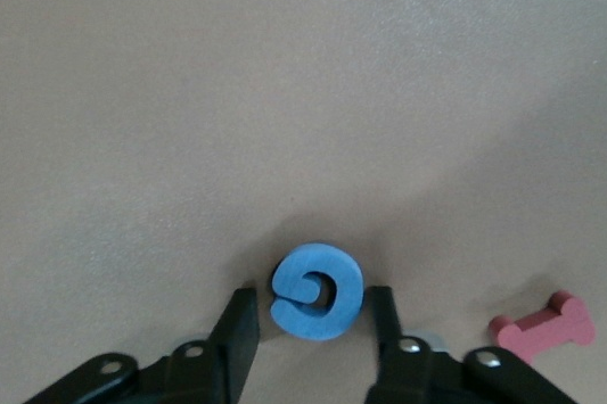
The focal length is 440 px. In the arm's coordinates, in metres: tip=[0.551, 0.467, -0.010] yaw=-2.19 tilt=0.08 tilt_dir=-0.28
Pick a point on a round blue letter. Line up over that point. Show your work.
Round blue letter: pixel (318, 291)
Where the gripper would land: (312, 308)
Offset right in the picture ≈ 0.003 m
Offset up in the picture ≈ 0.012 m
Picture right, in the arm's axes = (cos(yaw), sin(yaw)) = (cos(-2.19), sin(-2.19)) = (-0.580, -0.814)
Picture up, in the arm's axes = (-sin(yaw), cos(yaw)) = (0.814, -0.580)
Move = offset right × picture right + offset up × picture up = 0.003 × (-0.580, -0.814) + 0.012 × (0.814, -0.580) = (0.008, -0.009) m
Goal = tip + move = (0.551, 0.467) + (0.008, -0.009) = (0.559, 0.458) m
Distance to move = √(0.008² + (-0.009)²) = 0.012 m
Lined up to begin with (within 0.02 m)? 0.012 < 0.02, so yes
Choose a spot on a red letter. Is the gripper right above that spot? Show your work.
Red letter: pixel (544, 323)
Where the gripper would land: (312, 308)
Offset right in the picture ≈ 0.080 m
Offset up in the picture ≈ -0.001 m
Picture right, in the arm's axes = (cos(yaw), sin(yaw)) = (cos(-2.19), sin(-2.19)) = (-0.580, -0.814)
Picture up, in the arm's axes = (-sin(yaw), cos(yaw)) = (0.814, -0.580)
Move = offset right × picture right + offset up × picture up = 0.080 × (-0.580, -0.814) + (-0.001) × (0.814, -0.580) = (-0.047, -0.065) m
Goal = tip + move = (0.551, 0.467) + (-0.047, -0.065) = (0.504, 0.402) m
Distance to move = √((-0.047)² + (-0.065)²) = 0.080 m
Lined up (within 0.02 m)? 0.080 ≥ 0.02, so no
